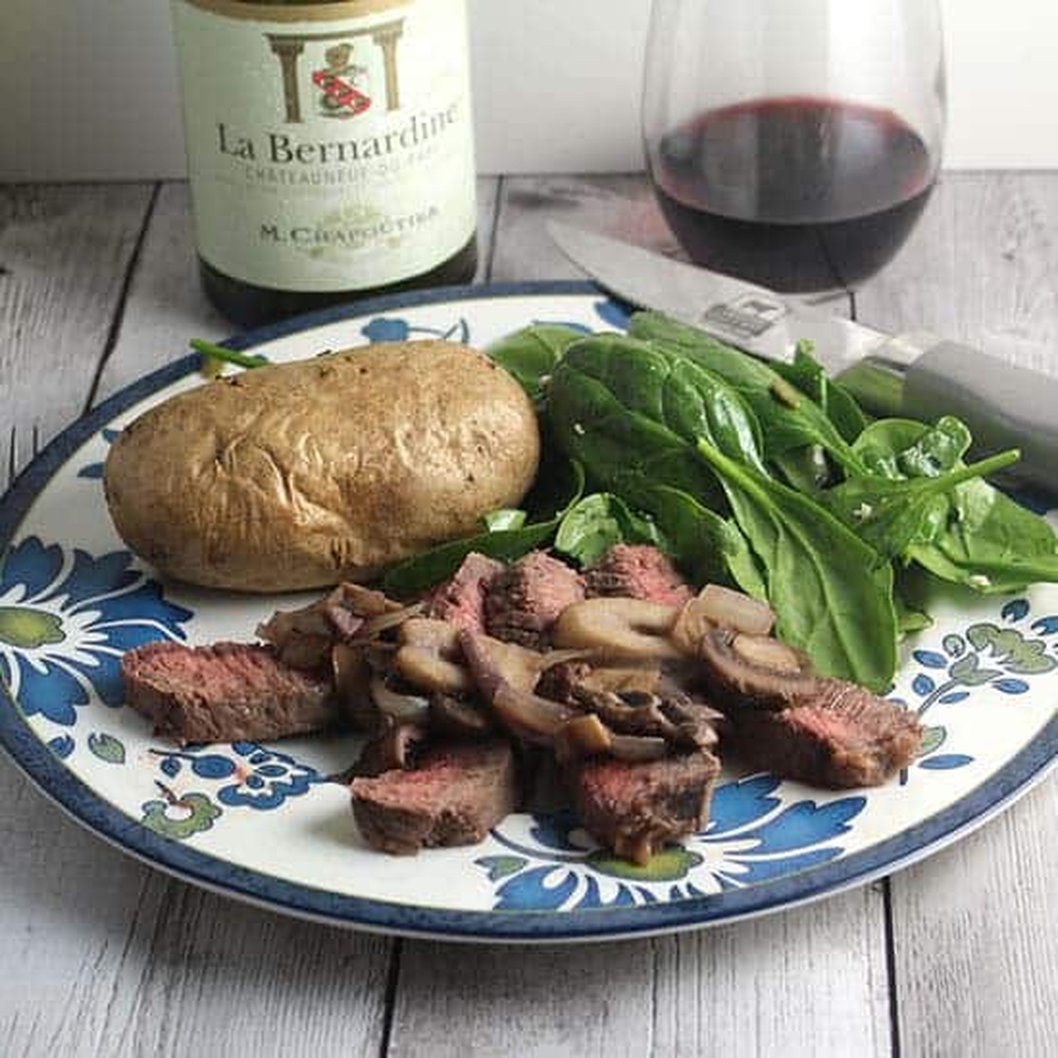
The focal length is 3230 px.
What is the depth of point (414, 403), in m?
0.844
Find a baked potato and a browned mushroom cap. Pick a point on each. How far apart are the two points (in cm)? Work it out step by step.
Baked potato: at (324, 466), depth: about 83.2 cm
Browned mushroom cap: at (656, 716), depth: about 73.7 cm
Offset across the image: about 10.1 cm
Depth offset = 83.2 - 73.7 = 9.5 cm
Distance = sqrt(offset across the image^2 + depth offset^2) = sqrt(10.1^2 + 9.5^2) = 13.9 cm
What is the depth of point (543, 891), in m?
0.720
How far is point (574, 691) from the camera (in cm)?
74.8
